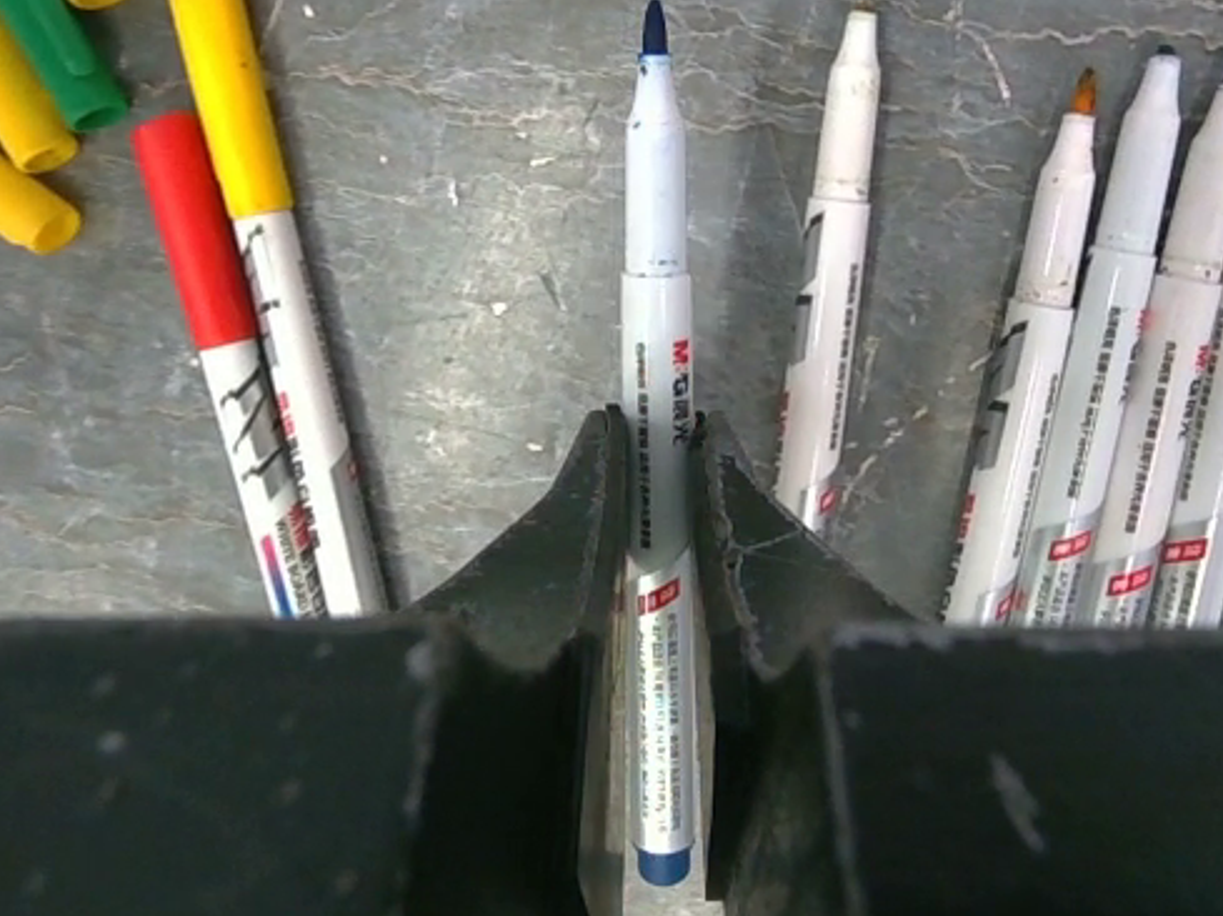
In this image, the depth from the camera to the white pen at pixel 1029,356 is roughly 15.0 cm.
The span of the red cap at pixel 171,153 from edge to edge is 1.2 cm.
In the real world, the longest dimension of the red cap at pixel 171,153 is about 4.1 cm.
